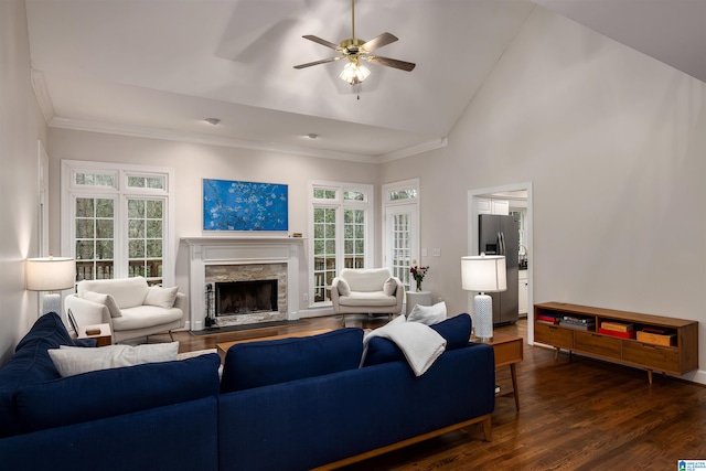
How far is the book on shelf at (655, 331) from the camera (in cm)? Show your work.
Endpoints: (642, 329), (672, 332)
Physical span ≈ 29.3 cm
Span in the image = √((672 - 642)² + (332 - 329)²) = 30 px
Focal length ≈ 430 px
Distance = focal length · physical span / span in the image = 430 · 29.3 / 30 = 420.0 cm
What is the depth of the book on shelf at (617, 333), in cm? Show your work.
Endpoints: (598, 332), (635, 335)
Physical span ≈ 37.1 cm
Span in the image = √((635 - 598)² + (335 - 332)²) = 37 px
Distance = focal length · physical span / span in the image = 430 · 37.1 / 37 = 431.2 cm
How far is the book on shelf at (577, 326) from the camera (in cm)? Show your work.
Endpoints: (560, 325), (594, 327)
Physical span ≈ 36.9 cm
Span in the image = √((594 - 560)² + (327 - 325)²) = 34 px
Distance = focal length · physical span / span in the image = 430 · 36.9 / 34 = 466.7 cm
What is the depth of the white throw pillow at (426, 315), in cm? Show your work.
Endpoints: (407, 317), (446, 313)
Physical span ≈ 27.5 cm
Span in the image = √((446 - 407)² + (317 - 313)²) = 39 px
Distance = focal length · physical span / span in the image = 430 · 27.5 / 39 = 303.2 cm
